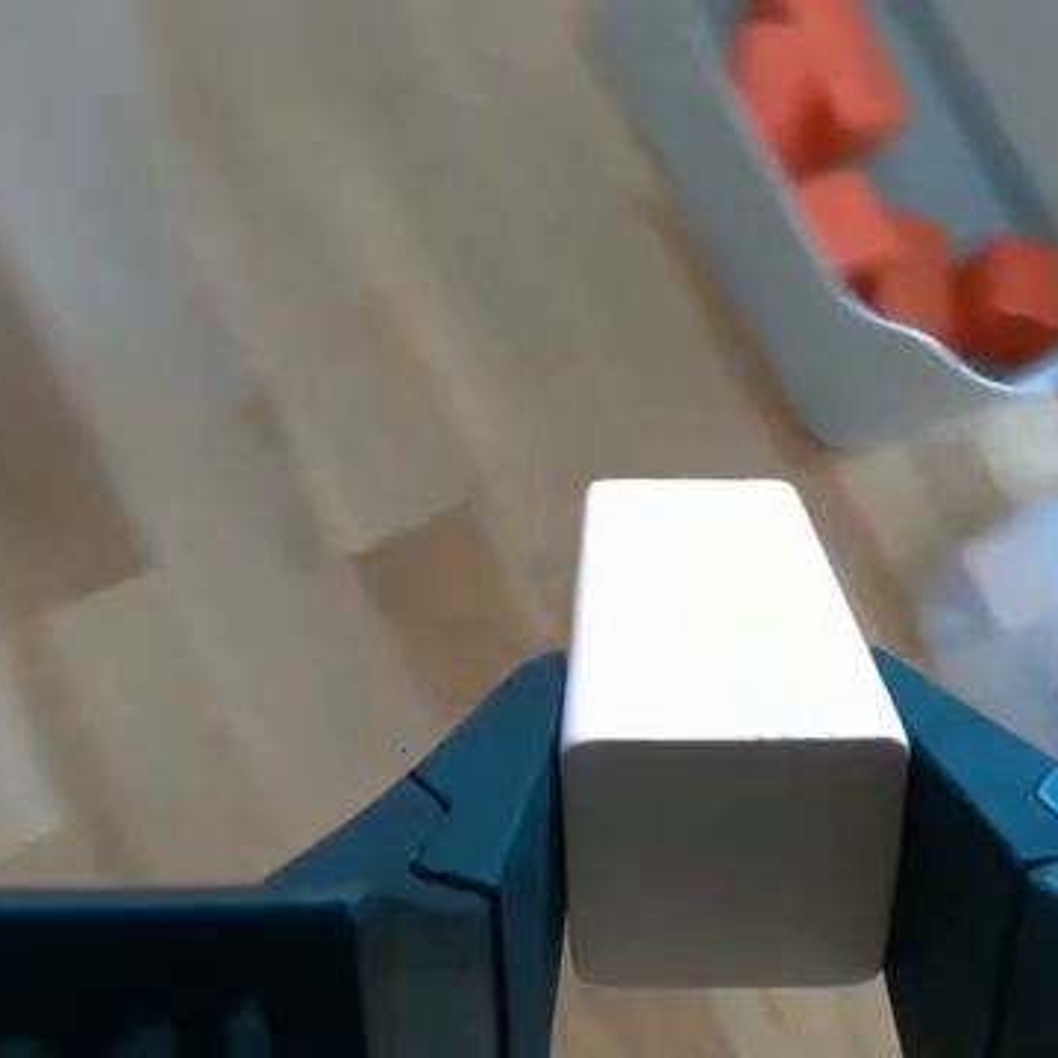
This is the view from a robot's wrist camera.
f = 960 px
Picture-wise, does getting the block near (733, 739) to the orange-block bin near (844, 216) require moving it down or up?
up
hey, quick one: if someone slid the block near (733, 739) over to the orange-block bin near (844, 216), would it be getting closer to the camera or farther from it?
farther
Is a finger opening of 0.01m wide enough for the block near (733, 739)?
nope
